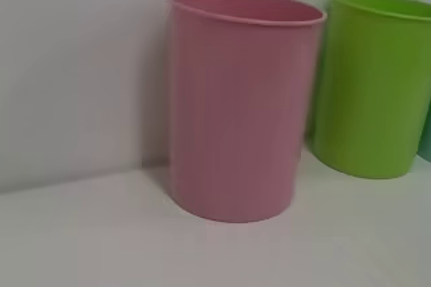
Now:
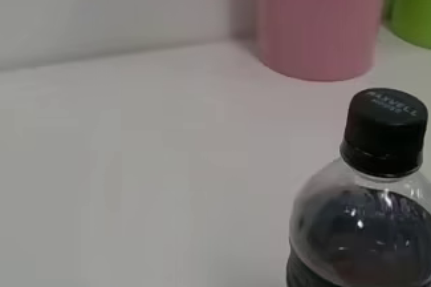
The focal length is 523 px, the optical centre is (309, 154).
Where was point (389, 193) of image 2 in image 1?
out of view
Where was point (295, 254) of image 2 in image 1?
out of view
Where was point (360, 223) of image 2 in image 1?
out of view
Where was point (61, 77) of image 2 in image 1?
out of view
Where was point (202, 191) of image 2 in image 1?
out of view
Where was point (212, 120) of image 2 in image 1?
[110, 283]
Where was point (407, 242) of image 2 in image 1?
out of view
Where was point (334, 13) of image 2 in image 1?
[251, 155]
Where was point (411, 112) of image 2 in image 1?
out of view
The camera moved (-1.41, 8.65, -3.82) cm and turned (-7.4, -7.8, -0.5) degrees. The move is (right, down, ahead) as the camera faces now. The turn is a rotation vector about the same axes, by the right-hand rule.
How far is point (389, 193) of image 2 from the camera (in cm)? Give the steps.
Match in image 1: out of view, so can't triangulate
Depth: about 20.2 cm
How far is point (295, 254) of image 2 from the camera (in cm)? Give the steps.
Match in image 1: out of view, so can't triangulate
Depth: about 22.3 cm
